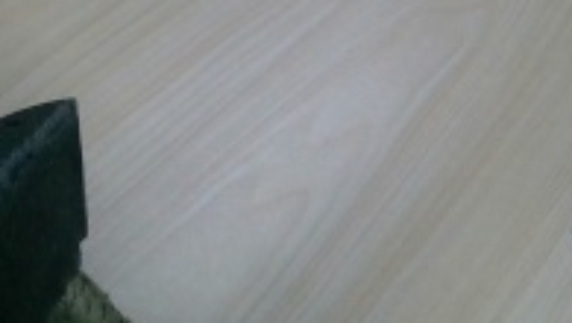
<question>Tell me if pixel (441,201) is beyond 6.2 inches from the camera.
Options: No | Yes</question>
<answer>Yes</answer>
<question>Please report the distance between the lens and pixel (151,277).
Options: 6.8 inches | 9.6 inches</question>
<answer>9.6 inches</answer>
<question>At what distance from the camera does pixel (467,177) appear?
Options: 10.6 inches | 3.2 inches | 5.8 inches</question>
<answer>10.6 inches</answer>
